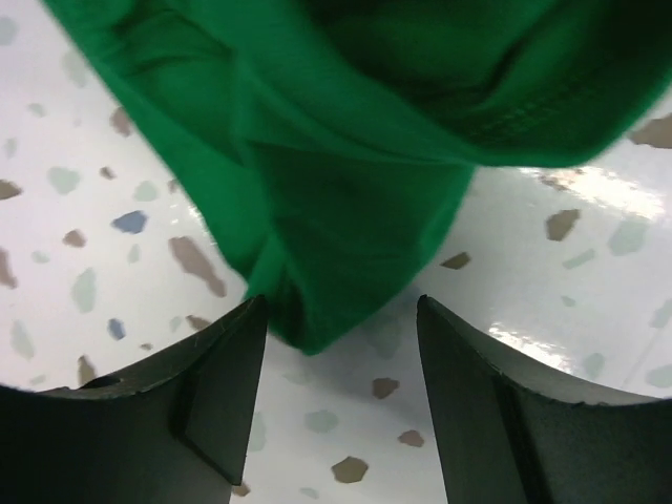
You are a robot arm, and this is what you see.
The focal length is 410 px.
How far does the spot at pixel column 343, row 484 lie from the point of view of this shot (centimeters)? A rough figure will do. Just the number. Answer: 17
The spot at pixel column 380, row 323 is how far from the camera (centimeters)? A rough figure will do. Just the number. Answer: 16
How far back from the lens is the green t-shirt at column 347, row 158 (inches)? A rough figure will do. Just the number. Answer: 5
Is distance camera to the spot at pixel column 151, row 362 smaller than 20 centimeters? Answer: yes
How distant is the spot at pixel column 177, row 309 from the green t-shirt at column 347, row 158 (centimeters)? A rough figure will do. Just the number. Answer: 10
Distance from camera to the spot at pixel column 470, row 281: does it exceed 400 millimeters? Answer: no
